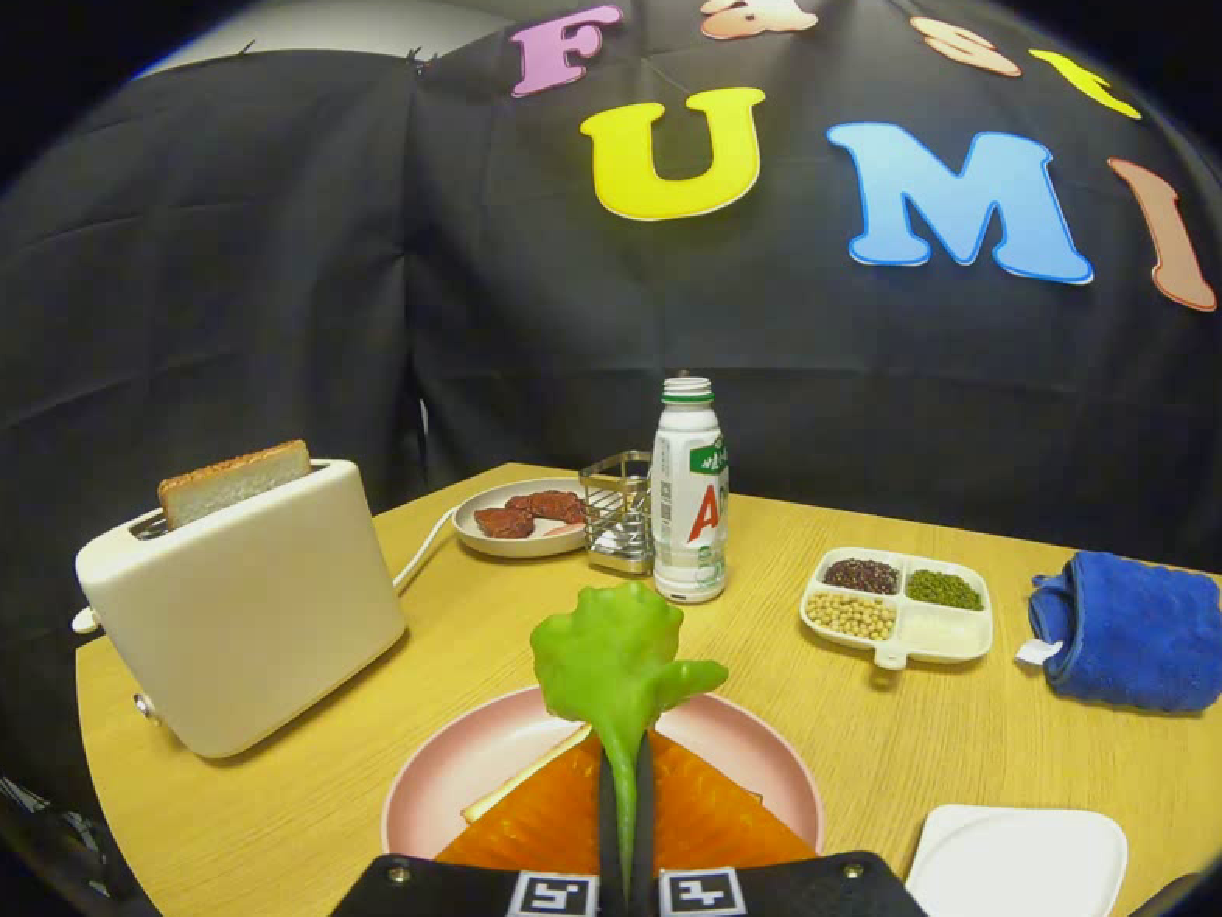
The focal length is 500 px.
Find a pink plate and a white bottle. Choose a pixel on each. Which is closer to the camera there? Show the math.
Pink plate: pixel (443, 781), depth ≈ 22.3 cm
White bottle: pixel (691, 493), depth ≈ 37.8 cm
Depths: 22.3 < 37.8
Answer: pink plate
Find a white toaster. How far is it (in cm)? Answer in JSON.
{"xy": [260, 617], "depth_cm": 24.3}
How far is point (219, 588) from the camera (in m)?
0.215
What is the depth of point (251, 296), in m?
0.557
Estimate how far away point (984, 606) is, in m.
0.319
